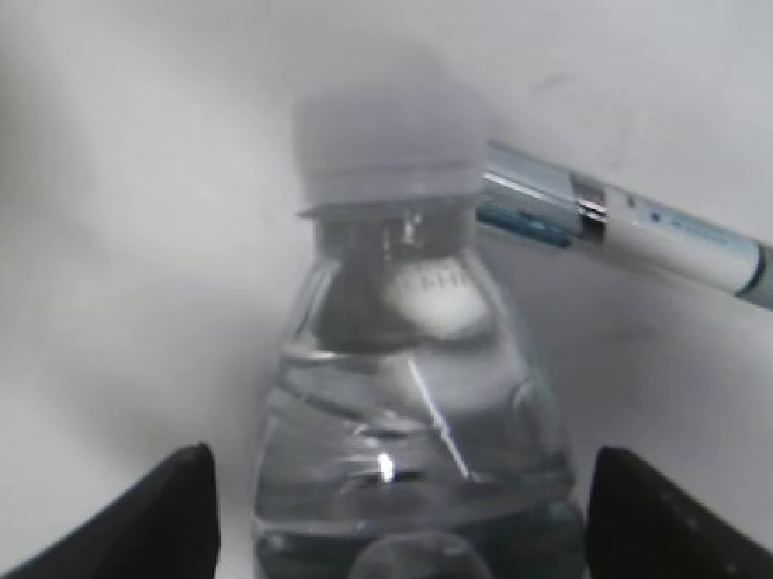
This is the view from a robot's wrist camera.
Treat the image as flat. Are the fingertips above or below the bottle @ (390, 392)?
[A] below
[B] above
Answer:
A
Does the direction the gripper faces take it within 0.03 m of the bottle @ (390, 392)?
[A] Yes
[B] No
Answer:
A
